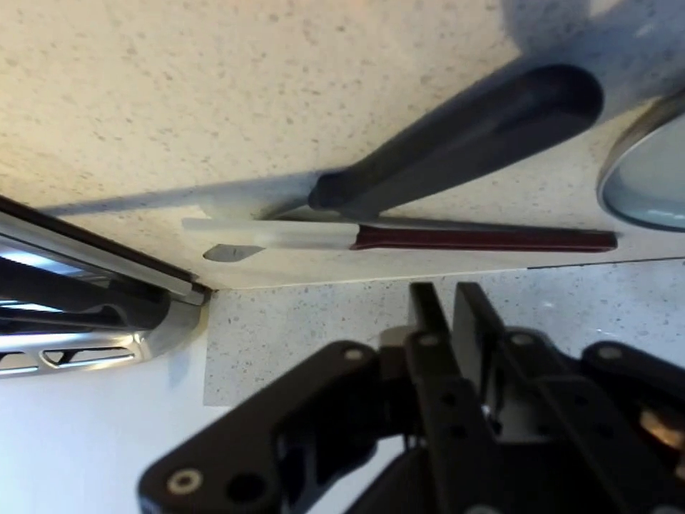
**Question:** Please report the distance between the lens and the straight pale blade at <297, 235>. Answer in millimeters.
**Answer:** 266 mm

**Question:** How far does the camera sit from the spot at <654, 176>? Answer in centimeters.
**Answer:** 20.2 cm

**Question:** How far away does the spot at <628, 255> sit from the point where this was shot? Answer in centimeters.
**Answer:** 35.5 cm

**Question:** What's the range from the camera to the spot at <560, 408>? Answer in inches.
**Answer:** 3.7 in

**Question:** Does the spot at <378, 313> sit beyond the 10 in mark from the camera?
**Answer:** Yes

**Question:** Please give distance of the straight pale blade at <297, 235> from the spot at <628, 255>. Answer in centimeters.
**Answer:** 23.5 cm

